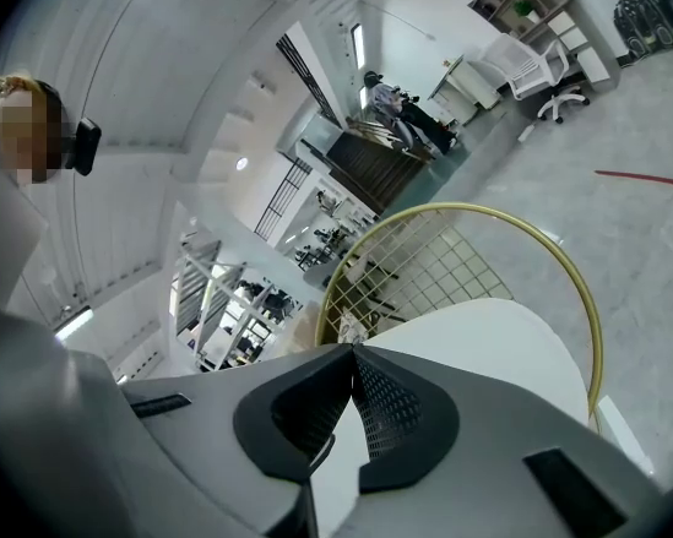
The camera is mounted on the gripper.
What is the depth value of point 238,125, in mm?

Around 5238 mm.

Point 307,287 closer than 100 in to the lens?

Yes.

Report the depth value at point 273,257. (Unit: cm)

Approximately 193.9 cm.

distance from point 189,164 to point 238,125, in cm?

571.7 cm

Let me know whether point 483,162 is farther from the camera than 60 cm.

Yes.

